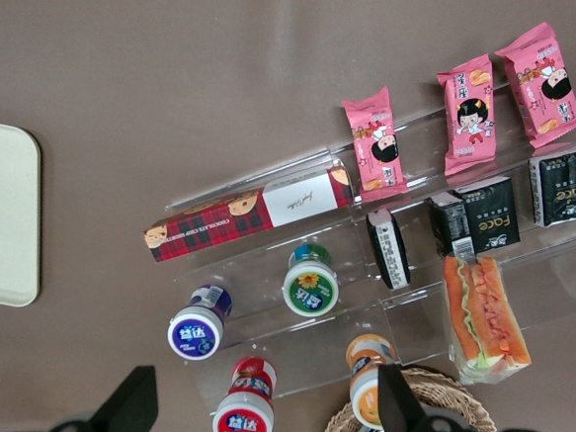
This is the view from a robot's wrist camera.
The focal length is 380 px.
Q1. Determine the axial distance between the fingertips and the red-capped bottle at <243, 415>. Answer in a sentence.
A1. For the fingertips to be even with the red-capped bottle at <243, 415>, the arm must advance 6.7in.

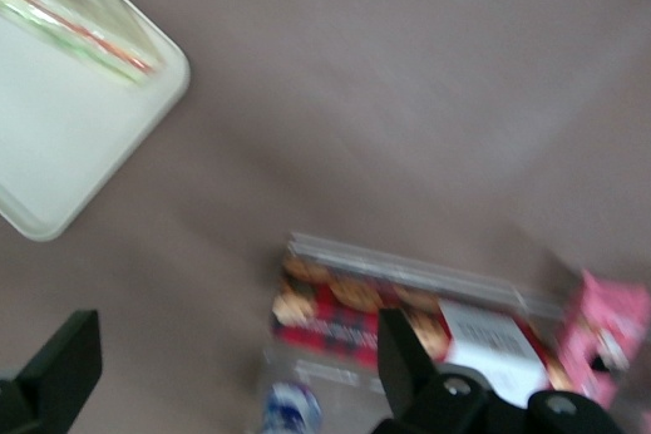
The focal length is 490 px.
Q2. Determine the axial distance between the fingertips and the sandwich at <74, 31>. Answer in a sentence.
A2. For the fingertips to be even with the sandwich at <74, 31>, the arm must advance 11.3in.

